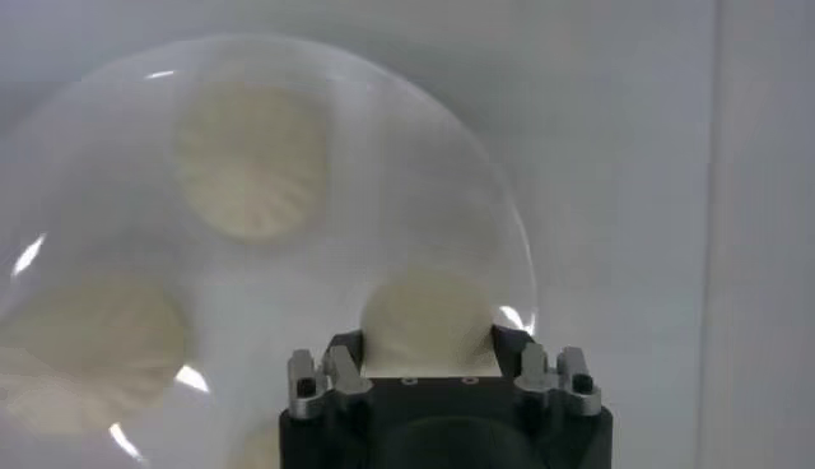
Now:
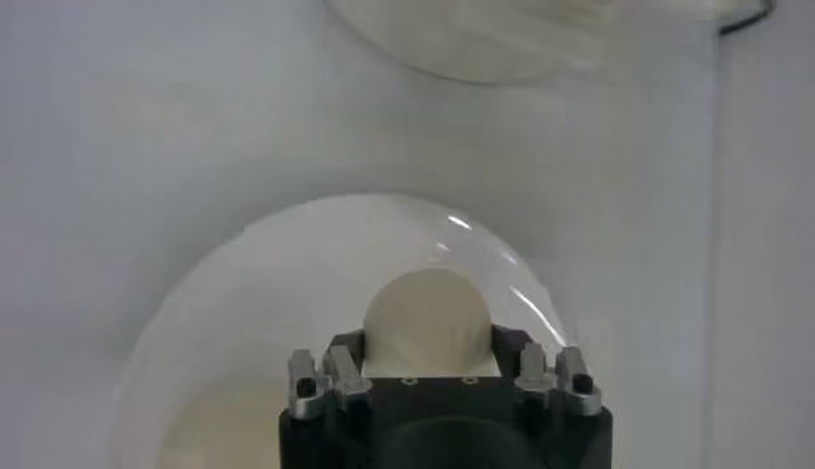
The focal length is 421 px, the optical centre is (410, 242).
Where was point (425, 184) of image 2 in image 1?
[333, 31]
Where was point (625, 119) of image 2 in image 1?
out of view
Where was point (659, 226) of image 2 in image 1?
[642, 88]
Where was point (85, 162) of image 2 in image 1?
out of view
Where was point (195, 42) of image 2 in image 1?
out of view
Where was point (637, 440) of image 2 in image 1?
[617, 346]
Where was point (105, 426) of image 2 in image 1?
out of view
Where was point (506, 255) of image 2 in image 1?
[433, 111]
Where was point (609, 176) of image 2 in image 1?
[576, 24]
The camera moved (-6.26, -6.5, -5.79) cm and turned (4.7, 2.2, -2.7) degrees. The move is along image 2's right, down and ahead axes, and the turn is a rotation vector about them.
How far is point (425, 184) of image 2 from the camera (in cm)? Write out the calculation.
Match in image 1: (333, 31)
Lens distortion: small
With the camera's turn undone = (333, 31) rotated by (-4.7, -2.2, 2.7) degrees = (328, 68)
Parallax in y = 68 - 184 = -116 px
Pixels from centre = 68 - 242 = -174 px
Depth = (focal length * move down - pixels from centre * move ahead) / parallax = (421 * (-6.5) - (-174) * (-5.79)) / (-116) = (-2736.5 - 1007.46) / (-116) = -3743.96 / (-116) = 32.3 cm
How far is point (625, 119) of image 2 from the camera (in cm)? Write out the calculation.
Match in image 1: out of view, so can't triangulate
Estimated depth: about 37.3 cm
